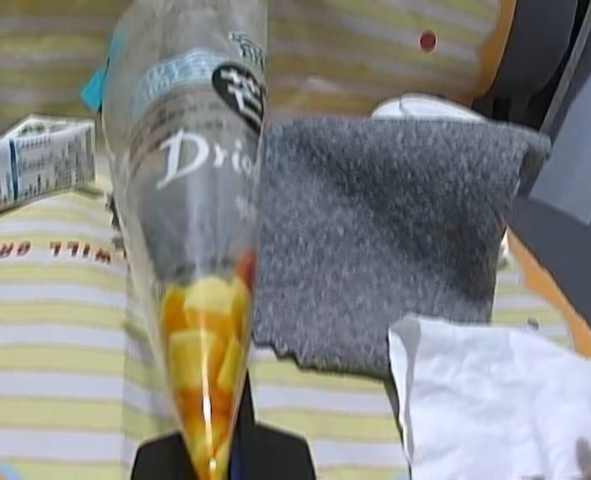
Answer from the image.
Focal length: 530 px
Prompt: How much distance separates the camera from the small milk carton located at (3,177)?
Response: 10.1 inches

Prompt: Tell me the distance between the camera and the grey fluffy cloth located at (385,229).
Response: 10.9 inches

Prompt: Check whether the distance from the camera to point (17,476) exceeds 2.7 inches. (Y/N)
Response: Y

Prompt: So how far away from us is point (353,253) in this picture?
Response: 10.6 inches

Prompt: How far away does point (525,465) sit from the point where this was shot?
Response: 8.2 inches

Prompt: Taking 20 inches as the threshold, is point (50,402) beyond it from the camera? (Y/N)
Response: N

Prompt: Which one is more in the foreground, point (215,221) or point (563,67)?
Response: point (215,221)

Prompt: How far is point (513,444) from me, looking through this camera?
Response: 8.3 inches

